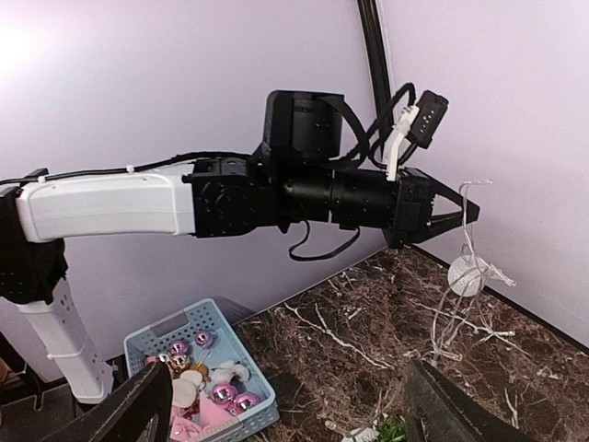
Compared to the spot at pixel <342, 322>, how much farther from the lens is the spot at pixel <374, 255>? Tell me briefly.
About 0.172 metres further away.
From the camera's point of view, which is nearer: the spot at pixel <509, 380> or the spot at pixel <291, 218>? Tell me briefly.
The spot at pixel <291, 218> is the nearer one.
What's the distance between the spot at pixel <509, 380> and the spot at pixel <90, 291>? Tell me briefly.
Roughly 0.786 metres.
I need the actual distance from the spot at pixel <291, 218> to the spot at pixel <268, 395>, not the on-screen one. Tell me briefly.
It's about 0.304 metres.
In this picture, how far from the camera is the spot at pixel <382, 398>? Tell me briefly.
Maybe 0.436 metres.
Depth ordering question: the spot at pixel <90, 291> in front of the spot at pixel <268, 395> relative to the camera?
no
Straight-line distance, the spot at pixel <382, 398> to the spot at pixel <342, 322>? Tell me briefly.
approx 0.191 metres
